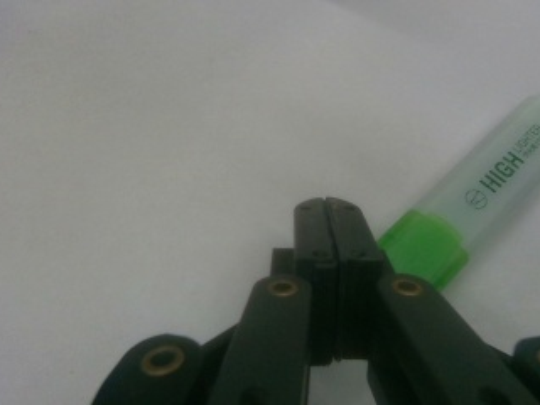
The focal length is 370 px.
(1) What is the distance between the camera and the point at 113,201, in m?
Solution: about 0.14 m
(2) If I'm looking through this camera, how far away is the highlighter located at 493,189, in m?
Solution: about 0.11 m
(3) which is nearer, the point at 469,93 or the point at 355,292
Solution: the point at 355,292
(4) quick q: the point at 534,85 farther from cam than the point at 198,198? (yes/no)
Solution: yes
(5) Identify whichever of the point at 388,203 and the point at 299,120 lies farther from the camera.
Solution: the point at 299,120
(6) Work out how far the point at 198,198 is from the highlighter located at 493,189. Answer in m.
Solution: about 0.10 m
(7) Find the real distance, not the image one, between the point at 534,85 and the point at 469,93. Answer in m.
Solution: about 0.03 m
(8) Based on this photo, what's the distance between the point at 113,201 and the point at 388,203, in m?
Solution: about 0.10 m
